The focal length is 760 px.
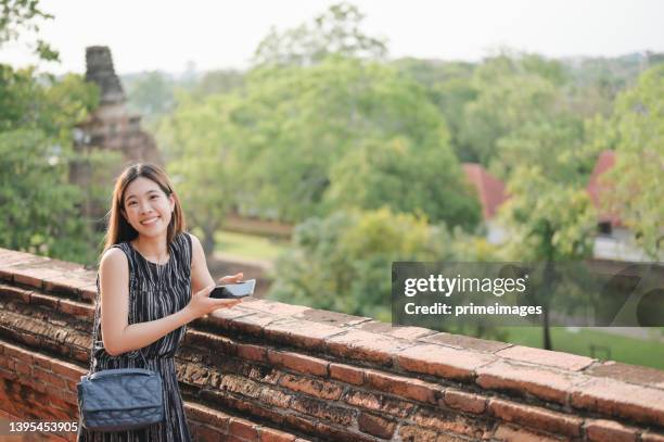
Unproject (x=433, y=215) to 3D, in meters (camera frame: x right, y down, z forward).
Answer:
(3.01, -0.16, 22.61)

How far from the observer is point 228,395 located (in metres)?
2.48

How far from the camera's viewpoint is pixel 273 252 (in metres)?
27.6

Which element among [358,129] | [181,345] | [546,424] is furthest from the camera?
[358,129]

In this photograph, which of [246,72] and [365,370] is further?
[246,72]

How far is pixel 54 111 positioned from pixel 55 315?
1025 centimetres

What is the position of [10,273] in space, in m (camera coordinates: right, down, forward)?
(-1.41, 0.23, 3.33)

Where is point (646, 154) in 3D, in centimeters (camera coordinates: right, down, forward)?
(692, -146, 1680)

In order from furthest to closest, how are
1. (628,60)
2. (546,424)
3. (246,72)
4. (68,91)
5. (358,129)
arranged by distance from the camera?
(246,72) > (358,129) > (628,60) > (68,91) > (546,424)

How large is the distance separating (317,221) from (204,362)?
13.6 m

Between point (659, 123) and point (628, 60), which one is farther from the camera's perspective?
point (628, 60)

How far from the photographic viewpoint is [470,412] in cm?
196

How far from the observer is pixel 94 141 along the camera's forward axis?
655 inches

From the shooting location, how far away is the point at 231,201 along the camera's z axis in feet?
80.3

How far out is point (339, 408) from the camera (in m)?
2.21

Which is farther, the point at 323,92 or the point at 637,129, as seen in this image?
the point at 323,92

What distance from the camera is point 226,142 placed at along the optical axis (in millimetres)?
24453

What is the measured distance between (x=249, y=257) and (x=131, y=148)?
965 cm

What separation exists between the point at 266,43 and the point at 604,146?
46.0ft

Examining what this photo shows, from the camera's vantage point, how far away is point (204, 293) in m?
2.13

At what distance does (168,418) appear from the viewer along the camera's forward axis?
2285 mm

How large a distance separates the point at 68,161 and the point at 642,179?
12060mm

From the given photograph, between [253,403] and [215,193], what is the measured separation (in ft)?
70.8
